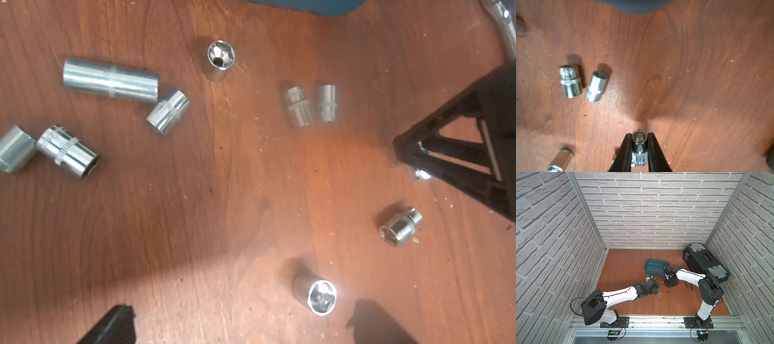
- Compute the lateral displacement of the ratchet handle at 505,18 from the center of the fingertips. (in meters) Answer in a sentence.
- The off-center distance of the ratchet handle at 505,18 from the gripper centerline is 0.241 m to the right.
- How much further along its pointing direction must the tool tip go to reach the level of the upright socket at 317,293? (in meters) Answer in a sentence.
- The fingertips would come level with the upright socket at 317,293 after a forward move of 0.055 m.
- Is the long socket at 110,81 less than 0.2 m from where the fingers end? Return a boolean.
- true
- What vertical correction in the tool frame aligns the tool tip with the ratchet handle at 505,18? (in meters) Answer in a sentence.
- In the eye-in-hand camera, the up/down gap between the gripper's aim and the ratchet handle at 505,18 is 0.070 m up.
- From the jaws, how far left or right is the upright socket at 317,293? (in meters) Answer in a sentence.
- Measured sideways from the fingers, the position of the upright socket at 317,293 is 0.042 m to the right.
- How far in front of the end effector tip, along its axis, is the ratchet handle at 505,18? (in meters) Answer in a sentence.
- For the fingertips to be even with the ratchet handle at 505,18, the arm must advance 0.225 m.
